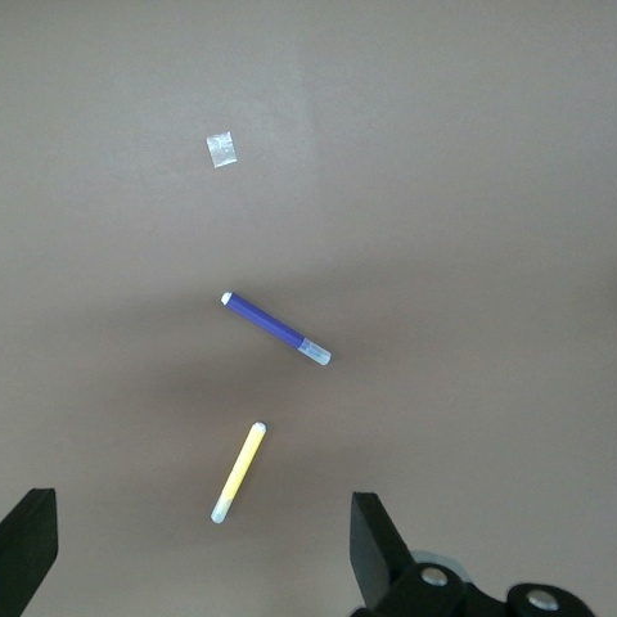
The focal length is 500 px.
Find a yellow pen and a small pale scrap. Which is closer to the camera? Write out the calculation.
Yellow pen: at (239, 471), depth ~ 56.8 cm
Small pale scrap: at (223, 151), depth ~ 49.7 cm
Comparison: 49.7 < 56.8
Closer: small pale scrap
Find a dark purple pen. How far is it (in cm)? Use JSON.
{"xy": [275, 329], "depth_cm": 53.1}
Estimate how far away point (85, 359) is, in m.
0.547
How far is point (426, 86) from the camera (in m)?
0.482
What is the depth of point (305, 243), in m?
0.517
